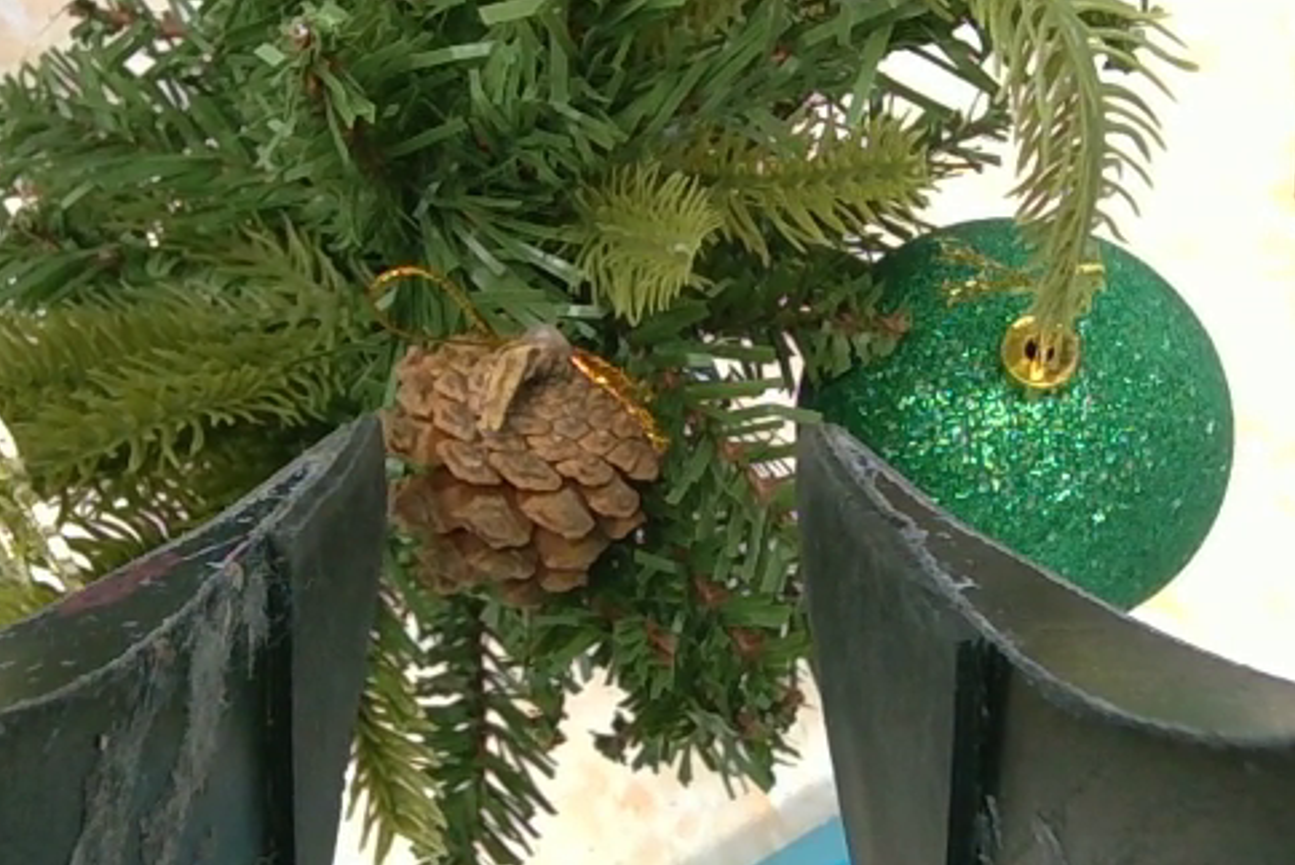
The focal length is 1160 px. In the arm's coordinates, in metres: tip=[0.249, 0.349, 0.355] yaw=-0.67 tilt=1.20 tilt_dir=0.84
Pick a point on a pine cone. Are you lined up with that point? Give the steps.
Pine cone: pixel (523, 443)
Where the gripper would land, going straight down: (585, 456)
Error right in the image: about -0.008 m
Error up in the image: about 0.001 m
Image right, in the arm's axes = (cos(yaw), sin(yaw)) = (cos(-0.67), sin(-0.67)) = (0.784, -0.621)
Image up, in the arm's axes = (-sin(yaw), cos(yaw)) = (0.621, 0.784)
Move = error right * image right + error up * image up = -0.008 * (0.784, -0.621) + 0.001 * (0.621, 0.784) = (-0.006, 0.006) m
New position = tip + move = (0.249, 0.349) + (-0.006, 0.006) = (0.243, 0.355) m
Length of the move = sqrt((-0.006)^2 + 0.006^2) = 0.008 m
Lined up (within 0.02 m)? 0.008 < 0.02, so yes
